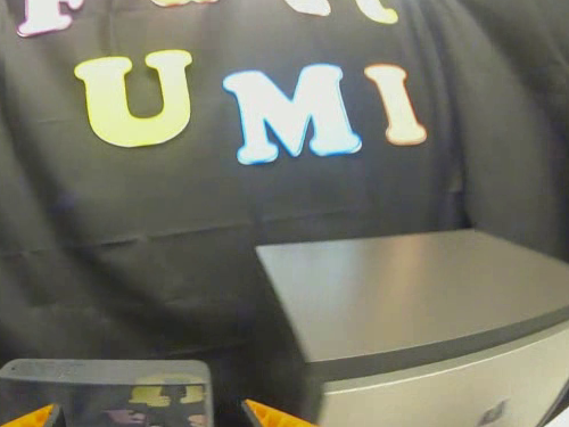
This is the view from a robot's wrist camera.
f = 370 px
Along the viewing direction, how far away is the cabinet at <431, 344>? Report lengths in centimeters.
~26.3 cm
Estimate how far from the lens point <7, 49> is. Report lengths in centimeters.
~72.7 cm
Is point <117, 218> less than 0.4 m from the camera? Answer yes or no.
no
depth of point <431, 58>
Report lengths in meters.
~1.207 m
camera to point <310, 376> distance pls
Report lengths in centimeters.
~24.5 cm
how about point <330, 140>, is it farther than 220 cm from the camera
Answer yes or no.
no
